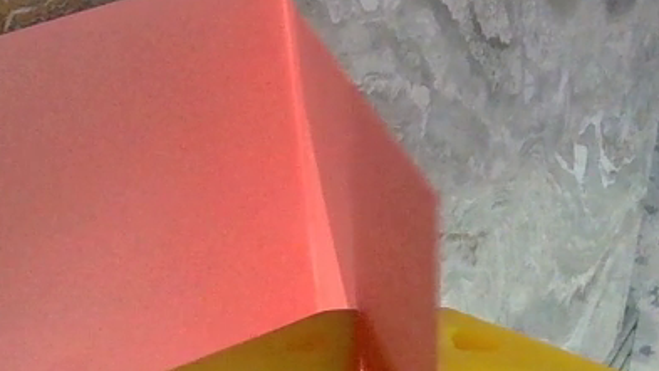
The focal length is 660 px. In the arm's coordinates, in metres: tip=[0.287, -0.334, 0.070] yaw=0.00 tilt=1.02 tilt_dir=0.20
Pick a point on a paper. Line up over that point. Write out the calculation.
Paper: pixel (84, 230)
Going straight down, the gripper lands at: (143, 248)
Error right in the image ~ -0.011 m
Error up in the image ~ 0.008 m
Image right, in the arm's axes = (cos(yaw), sin(yaw)) = (cos(0.00), sin(0.00)) = (1.000, 0.000)
Image up, in the arm's axes = (-sin(yaw), cos(yaw)) = (0.000, 1.000)
Move = error right * image right + error up * image up = -0.011 * (1.000, 0.000) + 0.008 * (0.000, 1.000) = (-0.011, 0.008) m
Target = tip + move = (0.287, -0.334) + (-0.011, 0.008) = (0.276, -0.326) m
Distance to move = sqrt((-0.011)**2 + 0.008**2) = 0.014 m
Lined up before moving (within 0.02 m)? 0.014 < 0.02, so yes
